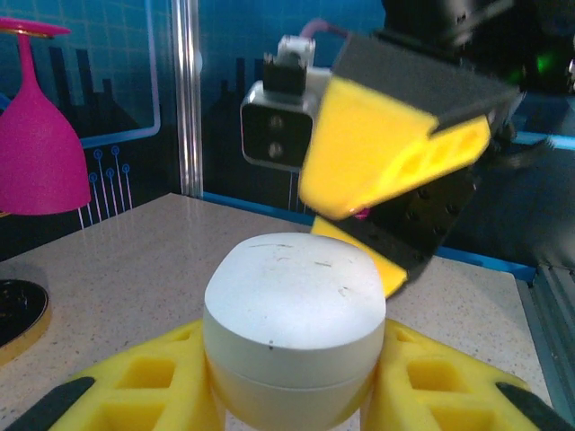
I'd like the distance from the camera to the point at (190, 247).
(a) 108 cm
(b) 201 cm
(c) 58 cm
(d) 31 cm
(c)

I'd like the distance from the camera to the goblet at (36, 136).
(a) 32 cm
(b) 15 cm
(a)

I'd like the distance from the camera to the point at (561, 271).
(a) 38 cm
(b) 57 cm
(b)

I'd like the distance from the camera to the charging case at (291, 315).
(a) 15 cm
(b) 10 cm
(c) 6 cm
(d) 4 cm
(c)

